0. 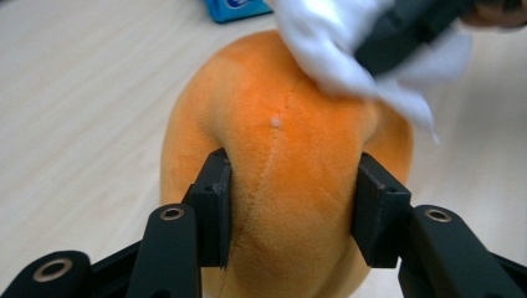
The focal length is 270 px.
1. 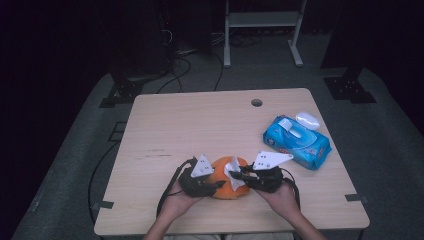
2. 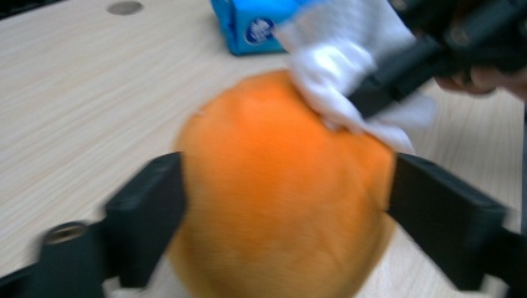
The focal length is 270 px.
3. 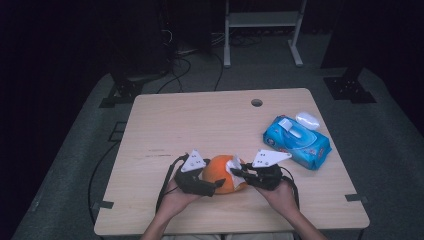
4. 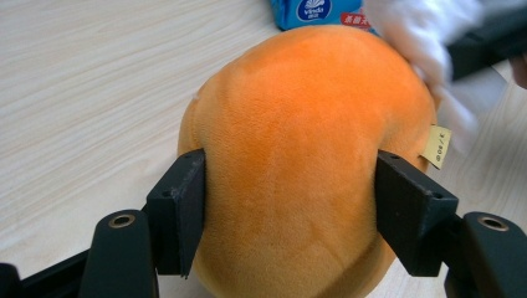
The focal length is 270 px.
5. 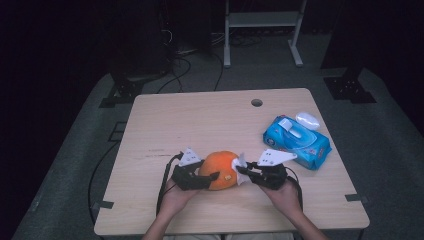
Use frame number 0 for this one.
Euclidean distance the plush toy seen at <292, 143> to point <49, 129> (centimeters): 25
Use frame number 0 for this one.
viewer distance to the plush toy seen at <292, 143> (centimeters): 8
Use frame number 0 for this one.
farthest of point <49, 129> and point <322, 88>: point <49, 129>
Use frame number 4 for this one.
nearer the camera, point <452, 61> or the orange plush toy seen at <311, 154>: orange plush toy seen at <311, 154>
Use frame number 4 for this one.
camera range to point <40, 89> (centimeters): 21
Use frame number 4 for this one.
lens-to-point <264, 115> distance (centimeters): 8
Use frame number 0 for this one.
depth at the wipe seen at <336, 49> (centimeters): 8
